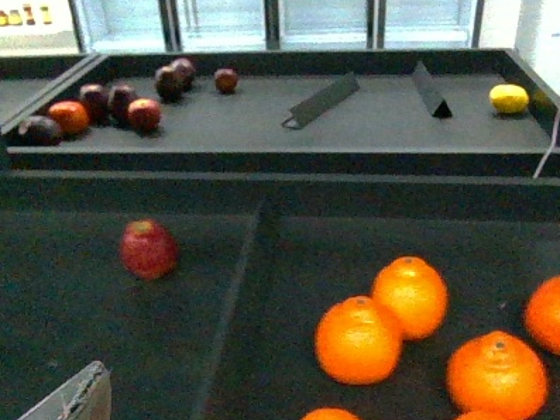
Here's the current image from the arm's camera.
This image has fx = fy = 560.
Question: Determine whether pixel [452, 406] is located at a distance greater than 100 centimeters from the camera.
A: No
B: Yes
Answer: A

Question: Distance from pixel [394, 305] to pixel [397, 395]?
A: 6.6 centimeters
B: 10.5 centimeters
Answer: B

Question: How far apart are pixel [392, 392] and pixel [404, 337] in real space, point to point?
A: 3.5 centimeters
B: 7.4 centimeters
Answer: B

Question: Camera distance of pixel [397, 395]?
A: 61.7 centimeters
B: 31.0 centimeters
Answer: A

Question: How far from the camera would you say pixel [392, 392] is?
A: 20.4 centimeters
B: 11.7 centimeters
C: 35.6 centimeters
D: 62.1 centimeters
Answer: D

Question: Guess how far pixel [394, 305] is from the lens.
A: 65.8 centimeters
B: 37.0 centimeters
Answer: A

